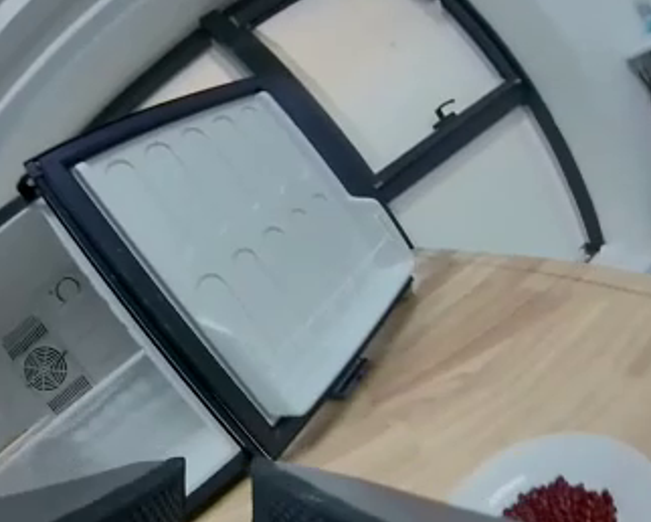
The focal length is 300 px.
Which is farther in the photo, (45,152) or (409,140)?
(409,140)

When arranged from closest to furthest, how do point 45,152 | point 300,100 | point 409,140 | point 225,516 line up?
1. point 45,152
2. point 225,516
3. point 300,100
4. point 409,140

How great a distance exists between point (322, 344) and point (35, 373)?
0.49 m

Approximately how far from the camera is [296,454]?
1.143 ft

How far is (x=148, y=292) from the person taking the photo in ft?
0.89

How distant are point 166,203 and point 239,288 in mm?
136

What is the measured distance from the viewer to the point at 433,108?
46.65 inches

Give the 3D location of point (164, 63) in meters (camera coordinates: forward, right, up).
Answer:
(0.973, -0.541, 0.778)

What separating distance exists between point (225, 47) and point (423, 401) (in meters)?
1.23

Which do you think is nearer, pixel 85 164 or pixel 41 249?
pixel 85 164

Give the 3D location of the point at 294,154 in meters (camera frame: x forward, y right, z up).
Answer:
(0.488, -0.044, 0.169)

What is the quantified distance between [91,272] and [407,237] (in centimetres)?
101.1

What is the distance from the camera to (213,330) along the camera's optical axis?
28.5 cm

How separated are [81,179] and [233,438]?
36.2cm

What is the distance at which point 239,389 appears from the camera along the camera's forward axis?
0.30 metres

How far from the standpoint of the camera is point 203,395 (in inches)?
11.30

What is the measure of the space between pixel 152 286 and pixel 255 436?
0.20 meters

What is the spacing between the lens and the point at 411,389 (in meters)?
0.36

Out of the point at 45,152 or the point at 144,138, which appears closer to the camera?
the point at 45,152

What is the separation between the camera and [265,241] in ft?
1.32

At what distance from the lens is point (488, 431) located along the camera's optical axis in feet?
0.81

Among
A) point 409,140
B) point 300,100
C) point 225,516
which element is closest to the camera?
point 225,516

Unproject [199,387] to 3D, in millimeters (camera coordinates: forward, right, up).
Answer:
(285, -129, -134)
